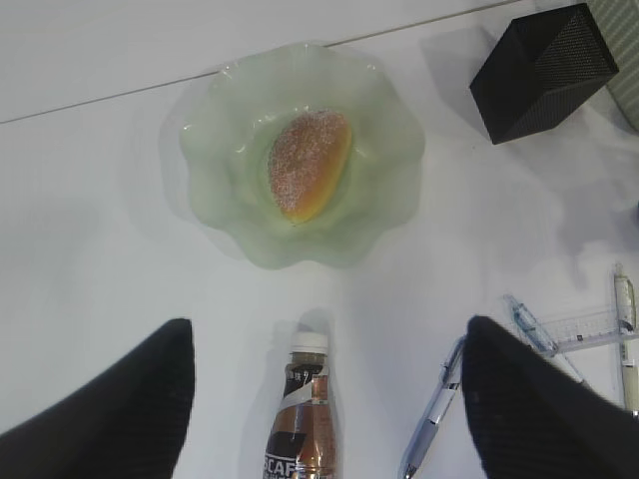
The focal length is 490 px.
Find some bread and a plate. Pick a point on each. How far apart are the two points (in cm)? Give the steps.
Bread: at (310, 154), depth ≈ 42.3 cm
Plate: at (263, 90), depth ≈ 47.4 cm
Gap in the image plane ≈ 8.3 cm
Depth gap = 47.4 − 42.3 = 5.1 cm
Total distance = √(gap in the image plane² + depth gap²) = √(8.3² + 5.1²) = 9.7 cm
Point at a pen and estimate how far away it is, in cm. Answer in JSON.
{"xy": [451, 369], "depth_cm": 44.6}
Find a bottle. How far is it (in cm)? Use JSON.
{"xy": [301, 448], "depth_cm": 37.8}
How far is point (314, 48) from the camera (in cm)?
46.4
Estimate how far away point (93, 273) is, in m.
0.457
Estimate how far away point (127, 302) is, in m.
0.452
